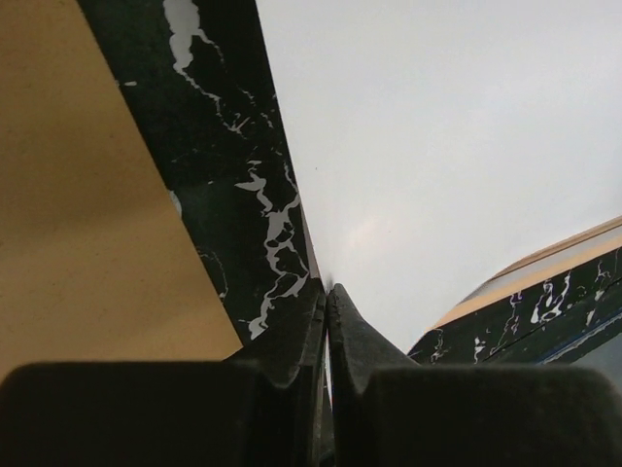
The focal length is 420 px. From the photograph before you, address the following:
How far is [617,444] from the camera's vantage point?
0.028 meters

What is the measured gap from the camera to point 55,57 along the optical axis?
13.6cm

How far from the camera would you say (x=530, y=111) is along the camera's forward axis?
228 millimetres

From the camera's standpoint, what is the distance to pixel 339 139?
0.627ft

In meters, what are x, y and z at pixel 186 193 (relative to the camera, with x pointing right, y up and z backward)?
(-0.053, 0.017, -0.181)

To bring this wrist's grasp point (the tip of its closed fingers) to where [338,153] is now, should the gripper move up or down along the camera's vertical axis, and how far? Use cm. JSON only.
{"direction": "up", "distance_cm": 5.6}

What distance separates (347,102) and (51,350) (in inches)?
6.87

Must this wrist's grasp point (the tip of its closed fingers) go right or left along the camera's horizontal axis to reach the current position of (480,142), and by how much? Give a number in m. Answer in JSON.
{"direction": "right", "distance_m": 0.087}

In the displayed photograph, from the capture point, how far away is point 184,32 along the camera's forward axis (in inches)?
5.81

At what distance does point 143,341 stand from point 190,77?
13.1cm

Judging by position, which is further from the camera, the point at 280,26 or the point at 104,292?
the point at 104,292

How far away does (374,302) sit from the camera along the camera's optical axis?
0.843 ft

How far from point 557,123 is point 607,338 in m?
0.380

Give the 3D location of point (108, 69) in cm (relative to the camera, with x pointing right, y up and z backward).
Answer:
(-6.7, 5.4, -14.2)

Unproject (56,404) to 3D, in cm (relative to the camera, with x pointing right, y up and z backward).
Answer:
(-1.9, -1.3, -3.2)

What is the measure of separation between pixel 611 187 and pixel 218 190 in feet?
0.953

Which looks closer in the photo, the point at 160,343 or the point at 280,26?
the point at 280,26

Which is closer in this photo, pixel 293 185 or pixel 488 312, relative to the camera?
pixel 293 185

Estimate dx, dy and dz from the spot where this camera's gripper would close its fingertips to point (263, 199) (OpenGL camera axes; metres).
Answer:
(-0.027, 0.035, -0.049)

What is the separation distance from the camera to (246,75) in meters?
0.163

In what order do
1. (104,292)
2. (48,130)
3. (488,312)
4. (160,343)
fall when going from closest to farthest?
(48,130)
(104,292)
(160,343)
(488,312)

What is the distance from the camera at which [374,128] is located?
0.640ft

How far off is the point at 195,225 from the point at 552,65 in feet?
0.658

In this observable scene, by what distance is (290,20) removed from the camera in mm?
157

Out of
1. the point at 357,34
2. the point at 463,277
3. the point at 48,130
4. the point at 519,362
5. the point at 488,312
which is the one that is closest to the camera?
the point at 48,130

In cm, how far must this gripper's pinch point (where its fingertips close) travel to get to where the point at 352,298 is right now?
10.1

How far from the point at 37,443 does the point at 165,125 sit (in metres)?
0.149
